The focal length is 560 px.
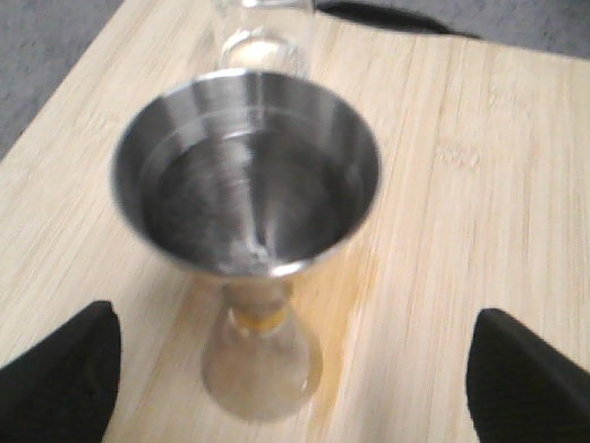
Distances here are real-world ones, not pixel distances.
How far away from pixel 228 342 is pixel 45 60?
8.03 inches

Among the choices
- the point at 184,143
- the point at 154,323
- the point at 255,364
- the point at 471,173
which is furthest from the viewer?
the point at 471,173

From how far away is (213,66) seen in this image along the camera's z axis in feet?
0.896

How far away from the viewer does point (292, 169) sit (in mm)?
124

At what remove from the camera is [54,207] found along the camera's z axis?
0.226 metres

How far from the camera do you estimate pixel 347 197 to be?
0.119 metres

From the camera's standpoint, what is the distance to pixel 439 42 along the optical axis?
291 mm

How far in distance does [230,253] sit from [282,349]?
8.0 centimetres

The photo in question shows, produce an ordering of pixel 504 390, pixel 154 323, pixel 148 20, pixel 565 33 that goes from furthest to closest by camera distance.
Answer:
pixel 565 33, pixel 148 20, pixel 154 323, pixel 504 390

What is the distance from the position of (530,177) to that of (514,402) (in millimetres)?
166

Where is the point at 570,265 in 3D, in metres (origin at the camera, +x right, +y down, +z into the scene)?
(0.107, 0.017, 0.220)

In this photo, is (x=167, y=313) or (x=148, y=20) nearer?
(x=167, y=313)

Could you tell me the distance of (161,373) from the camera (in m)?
0.193

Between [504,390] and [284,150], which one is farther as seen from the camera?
[284,150]

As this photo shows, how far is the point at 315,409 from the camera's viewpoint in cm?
18.8

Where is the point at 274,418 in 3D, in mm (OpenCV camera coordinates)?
(-7, 63, 186)

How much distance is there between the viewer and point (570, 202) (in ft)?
0.775

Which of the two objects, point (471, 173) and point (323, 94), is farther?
point (471, 173)

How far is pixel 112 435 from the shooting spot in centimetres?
18.2

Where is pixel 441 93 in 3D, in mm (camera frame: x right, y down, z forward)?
(71, -62, 269)

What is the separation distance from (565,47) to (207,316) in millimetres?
258

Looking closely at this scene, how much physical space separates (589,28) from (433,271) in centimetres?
21.4
